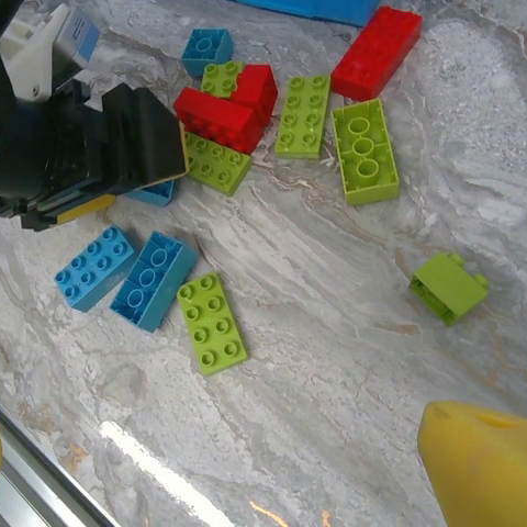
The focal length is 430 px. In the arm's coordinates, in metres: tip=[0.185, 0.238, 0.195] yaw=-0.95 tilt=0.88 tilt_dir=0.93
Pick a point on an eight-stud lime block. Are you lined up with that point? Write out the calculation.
Eight-stud lime block: at (212, 321)
Going straight down, the gripper lands at: (317, 431)
Gap right in the image: about -0.059 m
Gap up in the image: about 0.069 m
Image right, in the arm's axes = (cos(yaw), sin(yaw)) = (cos(-0.95), sin(-0.95)) = (0.582, -0.813)
Image up, in the arm's axes = (-sin(yaw), cos(yaw)) = (0.813, 0.582)
Move = gap right * image right + gap up * image up = -0.059 * (0.582, -0.813) + 0.069 * (0.813, 0.582) = (0.022, 0.088) m
New position = tip + move = (0.185, 0.238) + (0.022, 0.088) = (0.207, 0.326) m
Distance to move = sqrt(0.022^2 + 0.088^2) = 0.091 m
Lined up (within 0.02 m)? 0.091 >= 0.02, so no
